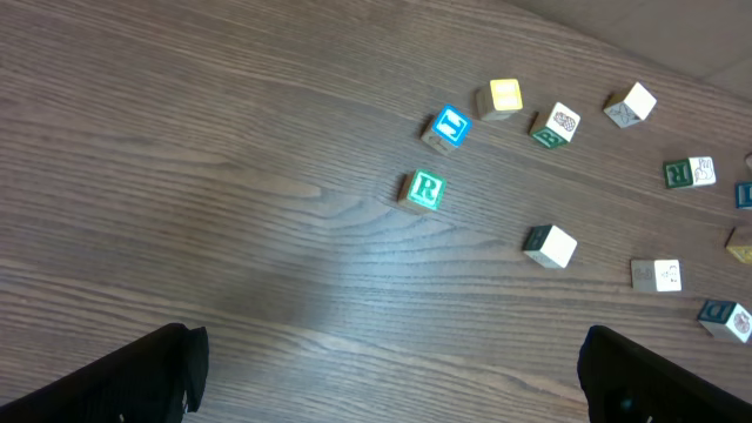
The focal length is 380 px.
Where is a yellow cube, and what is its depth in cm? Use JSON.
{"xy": [499, 95], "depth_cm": 36.0}
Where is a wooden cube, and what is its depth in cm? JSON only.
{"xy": [549, 246], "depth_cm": 35.4}
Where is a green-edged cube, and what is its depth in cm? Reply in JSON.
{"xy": [424, 186], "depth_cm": 33.4}
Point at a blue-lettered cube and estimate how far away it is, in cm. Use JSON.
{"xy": [444, 134], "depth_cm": 34.3}
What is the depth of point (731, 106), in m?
0.46
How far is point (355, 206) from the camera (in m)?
0.35
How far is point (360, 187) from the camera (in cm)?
35.3
